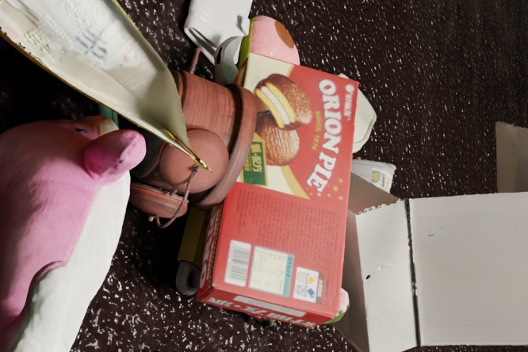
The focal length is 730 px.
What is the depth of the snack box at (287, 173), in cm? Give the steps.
Endpoints: (315, 69), (266, 319)
Actual size: about 23.4 cm
Apparent size = sqrt((315 - 266)^2 + (319 - 69)^2) = 255 px
Distance = focal length * actual size / apparent size = 730 * 23.4 / 255 = 67.0 cm
